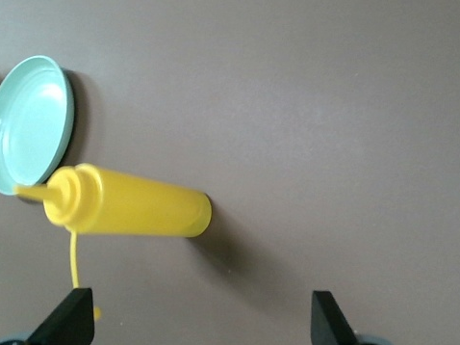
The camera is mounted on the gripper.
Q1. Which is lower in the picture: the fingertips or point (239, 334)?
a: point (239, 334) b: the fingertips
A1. a

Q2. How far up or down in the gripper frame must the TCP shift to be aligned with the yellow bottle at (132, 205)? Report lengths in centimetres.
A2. Up 1.7 centimeters.

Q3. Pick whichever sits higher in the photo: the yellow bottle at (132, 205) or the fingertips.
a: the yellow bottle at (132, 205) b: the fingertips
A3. a

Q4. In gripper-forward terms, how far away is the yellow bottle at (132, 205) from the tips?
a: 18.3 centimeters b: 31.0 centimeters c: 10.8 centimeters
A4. c

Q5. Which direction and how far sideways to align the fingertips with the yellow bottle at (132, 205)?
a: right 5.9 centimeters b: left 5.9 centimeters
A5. b

